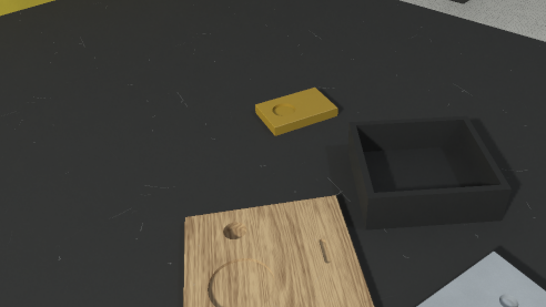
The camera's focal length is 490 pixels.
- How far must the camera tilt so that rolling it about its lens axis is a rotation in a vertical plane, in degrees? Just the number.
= 38
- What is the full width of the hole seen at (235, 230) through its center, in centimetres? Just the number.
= 1.8
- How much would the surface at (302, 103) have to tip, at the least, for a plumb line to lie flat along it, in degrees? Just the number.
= 90
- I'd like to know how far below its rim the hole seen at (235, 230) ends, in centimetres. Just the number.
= 0.8
